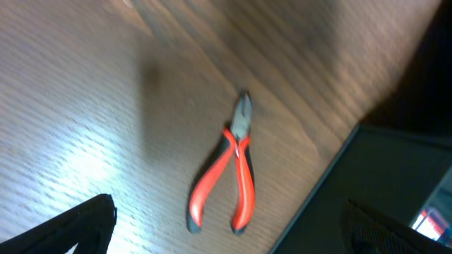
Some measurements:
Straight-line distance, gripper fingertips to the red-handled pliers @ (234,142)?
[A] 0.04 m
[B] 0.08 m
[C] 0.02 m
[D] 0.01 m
[B] 0.08 m
